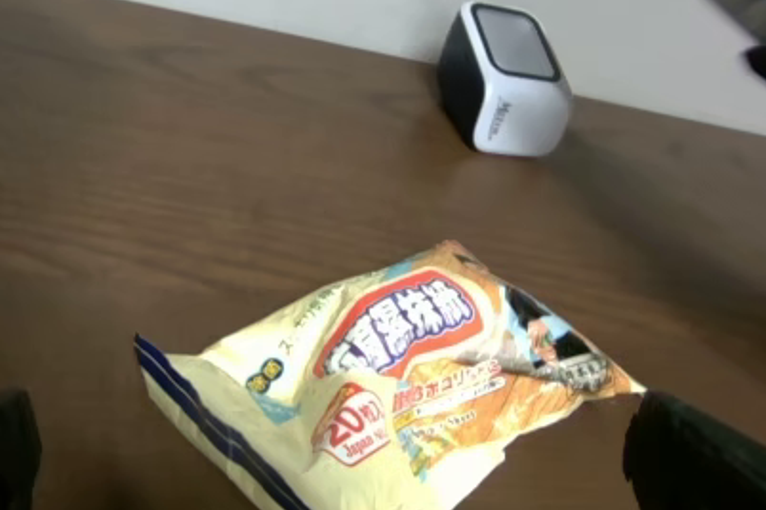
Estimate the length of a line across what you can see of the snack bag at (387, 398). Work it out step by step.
Real size ~ 17.3 cm
Opposite edges: (206, 455), (581, 338)
Size in pixels = sqrt((581 - 206)**2 + (455 - 338)**2) = 393 px
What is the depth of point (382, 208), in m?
0.419
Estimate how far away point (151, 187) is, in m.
0.372
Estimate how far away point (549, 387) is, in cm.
27.6
